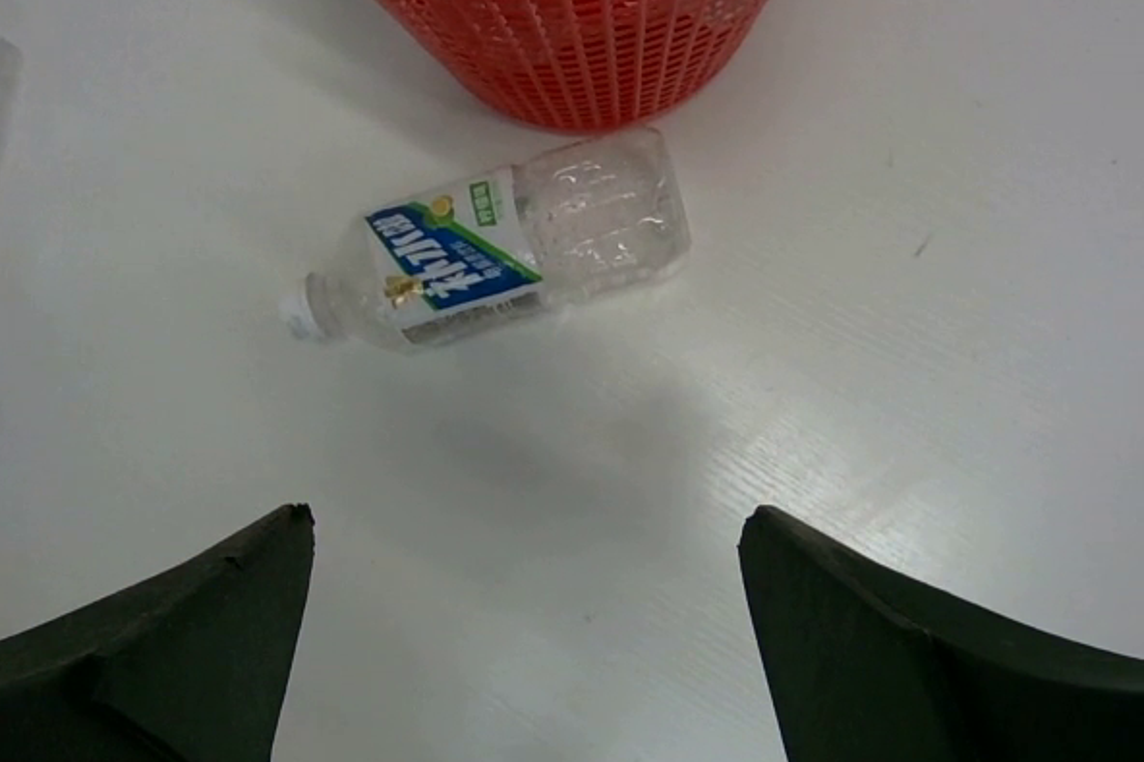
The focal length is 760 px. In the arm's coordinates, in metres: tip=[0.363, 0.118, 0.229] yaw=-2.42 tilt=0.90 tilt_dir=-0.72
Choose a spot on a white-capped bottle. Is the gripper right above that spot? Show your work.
White-capped bottle: at (557, 229)
Spot straight below the gripper: (605, 469)
Offset right in the picture ≈ -0.015 m
Offset up in the picture ≈ 0.107 m
Picture right, in the arm's axes = (cos(yaw), sin(yaw)) = (cos(-2.42), sin(-2.42)) = (-0.751, -0.661)
Picture up, in the arm's axes = (-sin(yaw), cos(yaw)) = (0.661, -0.751)
Move = offset right × picture right + offset up × picture up = -0.015 × (-0.751, -0.661) + 0.107 × (0.661, -0.751) = (0.082, -0.070) m
Goal = tip + move = (0.363, 0.118) + (0.082, -0.070) = (0.445, 0.048) m
Length of the move = √(0.082² + (-0.070)²) = 0.108 m
Lined up (within 0.02 m)? 0.108 ≥ 0.02, so no
